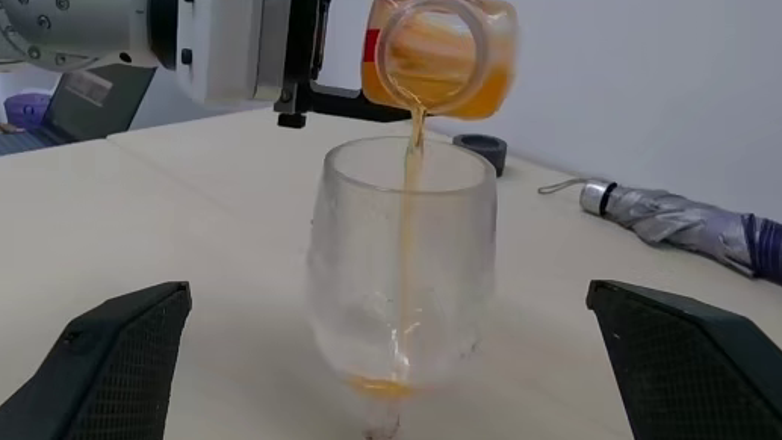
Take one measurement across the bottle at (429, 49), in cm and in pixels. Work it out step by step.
Real size ≈ 4.6 cm
Endpoints: (365, 39), (512, 64)
Apparent size = √((512 - 365)² + (64 - 39)²) = 149 px
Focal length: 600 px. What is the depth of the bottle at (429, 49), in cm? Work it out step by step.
Distance from the camera = focal length · real size / apparent size = 600 · 4.6 / 149 = 18.5 cm
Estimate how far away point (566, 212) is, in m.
0.578
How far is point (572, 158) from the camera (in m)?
0.657
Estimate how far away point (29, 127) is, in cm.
107.0
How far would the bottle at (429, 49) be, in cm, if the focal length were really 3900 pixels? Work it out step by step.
Distance from the camera = focal length · real size / apparent size = 3900 · 4.6 / 149 = 120.4 cm
